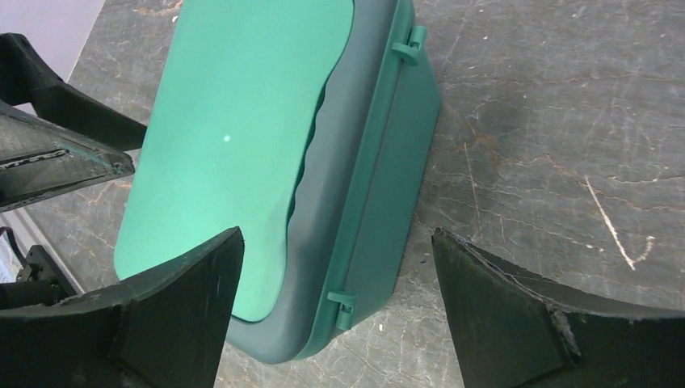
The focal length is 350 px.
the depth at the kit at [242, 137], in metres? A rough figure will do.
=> Approximately 0.19 metres
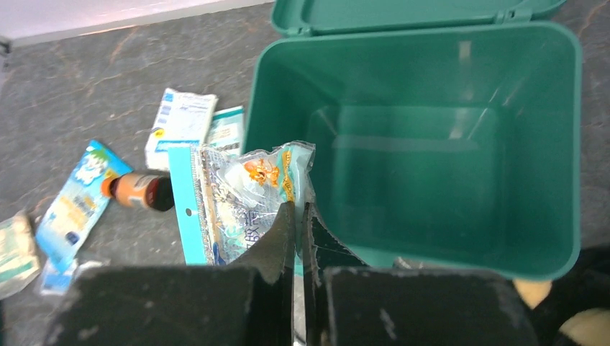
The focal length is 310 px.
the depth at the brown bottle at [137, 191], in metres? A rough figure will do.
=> Approximately 0.37 metres
